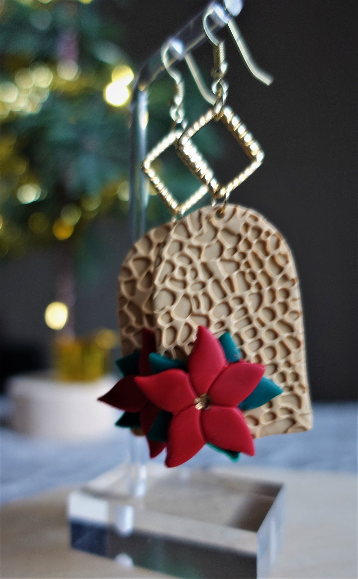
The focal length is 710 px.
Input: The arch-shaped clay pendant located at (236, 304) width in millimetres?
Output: It measures about 31 mm.
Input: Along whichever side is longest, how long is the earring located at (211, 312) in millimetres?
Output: My estimate is 87 mm.
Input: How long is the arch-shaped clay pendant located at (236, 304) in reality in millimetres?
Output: Looks like 49 mm.
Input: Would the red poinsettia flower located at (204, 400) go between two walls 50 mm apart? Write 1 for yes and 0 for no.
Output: 1
